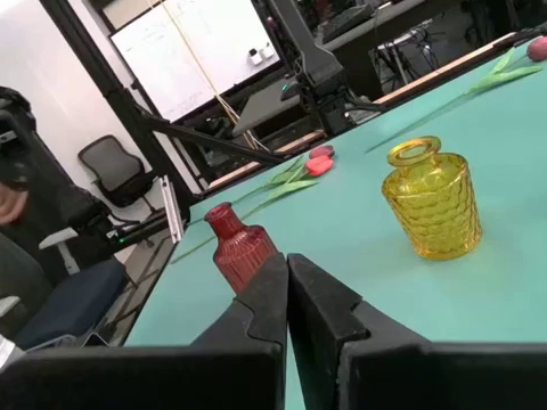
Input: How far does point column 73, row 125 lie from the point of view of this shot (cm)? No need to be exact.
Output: 329 cm
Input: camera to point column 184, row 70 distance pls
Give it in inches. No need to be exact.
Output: 125 in
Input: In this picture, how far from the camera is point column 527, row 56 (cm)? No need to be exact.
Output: 62 cm
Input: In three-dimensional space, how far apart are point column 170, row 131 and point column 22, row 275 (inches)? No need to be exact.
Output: 66 in
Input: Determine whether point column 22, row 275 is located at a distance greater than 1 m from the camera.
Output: Yes
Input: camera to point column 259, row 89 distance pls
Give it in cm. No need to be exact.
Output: 338 cm
